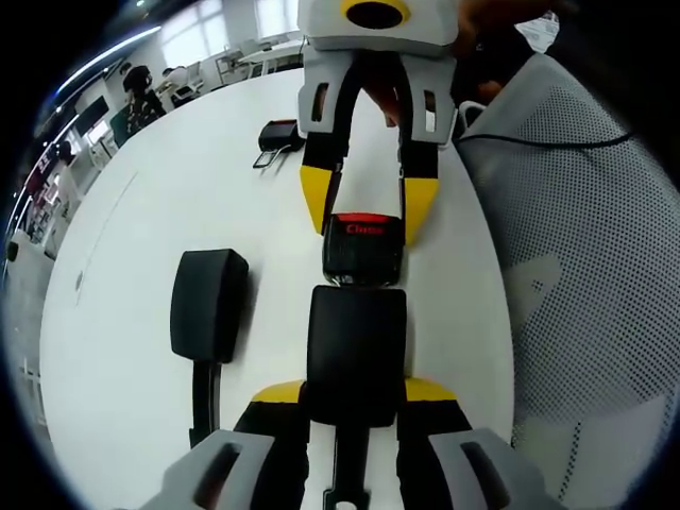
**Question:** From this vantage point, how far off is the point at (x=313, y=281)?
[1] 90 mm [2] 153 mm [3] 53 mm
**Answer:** [2] 153 mm

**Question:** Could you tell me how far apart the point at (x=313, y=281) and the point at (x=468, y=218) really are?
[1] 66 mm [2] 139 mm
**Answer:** [2] 139 mm

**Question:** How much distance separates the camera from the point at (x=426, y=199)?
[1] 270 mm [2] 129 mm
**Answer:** [2] 129 mm

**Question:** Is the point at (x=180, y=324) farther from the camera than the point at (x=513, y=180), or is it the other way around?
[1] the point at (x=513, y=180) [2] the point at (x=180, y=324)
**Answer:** [1] the point at (x=513, y=180)

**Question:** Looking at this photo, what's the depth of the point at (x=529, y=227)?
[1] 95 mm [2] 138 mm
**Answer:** [2] 138 mm

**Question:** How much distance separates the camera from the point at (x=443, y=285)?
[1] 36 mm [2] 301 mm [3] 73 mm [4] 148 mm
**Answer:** [4] 148 mm

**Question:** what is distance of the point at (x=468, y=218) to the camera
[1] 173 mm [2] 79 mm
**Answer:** [1] 173 mm

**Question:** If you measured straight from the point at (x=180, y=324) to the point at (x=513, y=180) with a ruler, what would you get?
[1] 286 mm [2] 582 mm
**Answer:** [1] 286 mm

